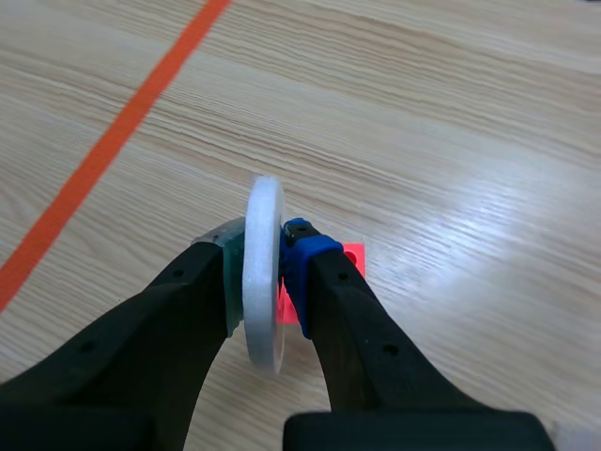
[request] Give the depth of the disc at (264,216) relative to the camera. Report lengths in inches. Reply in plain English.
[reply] The camera depth at the disc at (264,216) is 3.8 inches.
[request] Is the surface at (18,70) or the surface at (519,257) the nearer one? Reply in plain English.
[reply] The nearer to the camera, of the surface at (18,70) and the surface at (519,257), is the surface at (519,257).
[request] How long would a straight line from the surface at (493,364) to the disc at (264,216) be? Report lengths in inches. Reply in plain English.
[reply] The straight-line distance between the surface at (493,364) and the disc at (264,216) is 6.3 inches.
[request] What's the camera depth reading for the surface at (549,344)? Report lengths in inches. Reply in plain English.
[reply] In camera coordinates, the surface at (549,344) has a depth of 7.5 inches.
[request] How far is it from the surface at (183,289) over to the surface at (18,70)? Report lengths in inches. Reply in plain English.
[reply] Taking depth into account, the surface at (183,289) and the surface at (18,70) are 12.6 inches apart.
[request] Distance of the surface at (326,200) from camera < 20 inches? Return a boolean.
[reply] True
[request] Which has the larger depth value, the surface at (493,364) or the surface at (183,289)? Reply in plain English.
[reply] Comparing the surface at (493,364) with the surface at (183,289), the object at greater depth is the surface at (493,364).
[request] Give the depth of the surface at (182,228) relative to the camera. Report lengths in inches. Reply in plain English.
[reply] The surface at (182,228) lies at roughly 8.9 inches from the camera.
